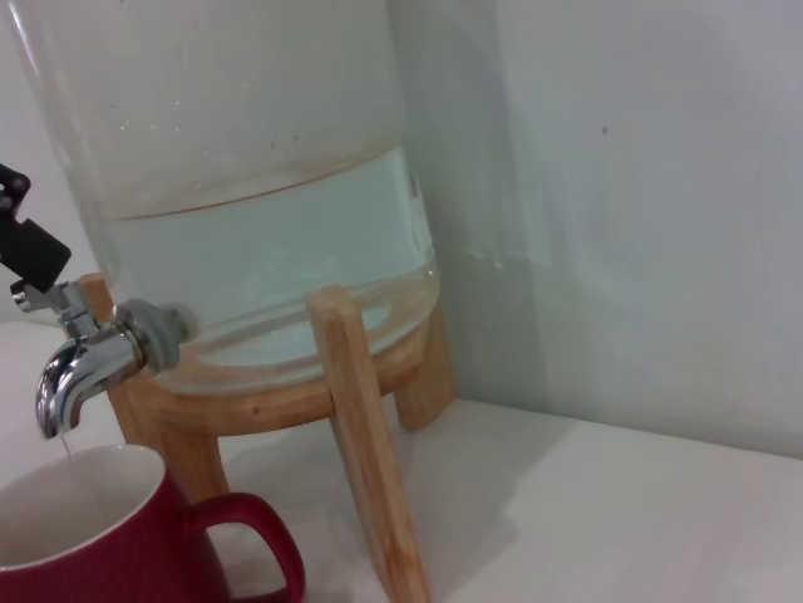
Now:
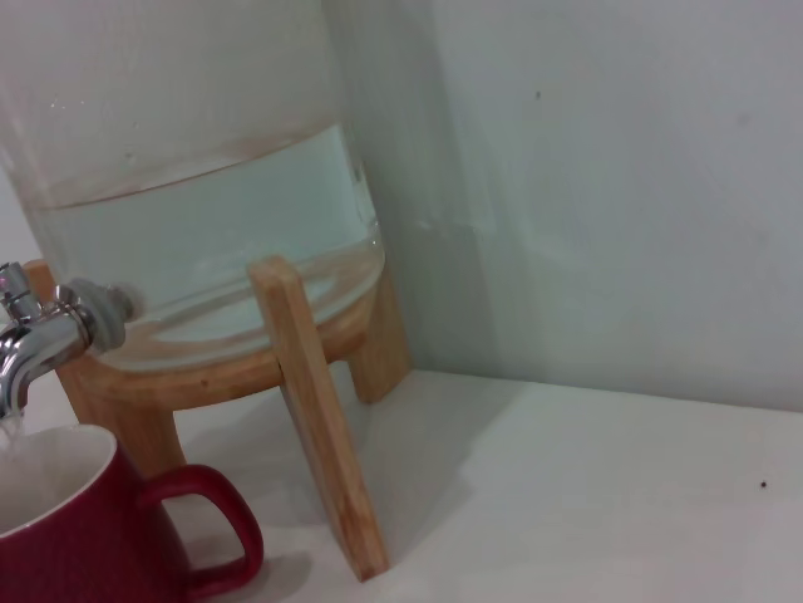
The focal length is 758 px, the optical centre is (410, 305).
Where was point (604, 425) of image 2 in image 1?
[657, 470]
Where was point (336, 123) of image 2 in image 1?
[398, 147]
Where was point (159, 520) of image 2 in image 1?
[203, 548]
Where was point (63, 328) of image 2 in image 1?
[118, 348]
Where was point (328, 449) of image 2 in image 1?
[377, 484]
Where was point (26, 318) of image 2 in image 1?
[84, 337]
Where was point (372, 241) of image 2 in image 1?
[428, 271]
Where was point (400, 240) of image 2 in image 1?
[451, 268]
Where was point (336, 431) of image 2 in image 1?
[387, 467]
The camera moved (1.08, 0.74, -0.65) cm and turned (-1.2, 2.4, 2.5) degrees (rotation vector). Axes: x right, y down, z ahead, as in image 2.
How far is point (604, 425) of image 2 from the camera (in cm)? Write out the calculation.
Match in image 1: (657, 470)
Lens distortion: small
Corrected for the turn = (657, 470) rotated by (1.2, -2.4, -2.5) degrees = (628, 441)
Shift in x = 628 - 604 = 24 px
Pixels from centre = 628 - 410 = 218 px
Depth = (focal length · move right - pixels from centre · move ahead) / shift = (758 · 1.08 - 218 · (-0.65)) / 24 = (818.64 - (-141.7)) / 24 = 960.34 / 24 = 40.0 cm
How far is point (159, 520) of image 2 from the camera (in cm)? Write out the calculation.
Match in image 1: (203, 548)
Lens distortion: small
Corrected for the turn = (203, 548) rotated by (1.2, -2.4, -2.5) degrees = (181, 543)
Shift in y = 543 - 520 = 23 px
Pixels from centre = 543 - 305 = 238 px
Depth = (focal length · move down - pixels from centre · move ahead) / shift = (758 · 0.74 - 238 · (-0.65)) / 23 = (560.92 - (-154.7)) / 23 = 715.62 / 23 = 31.1 cm
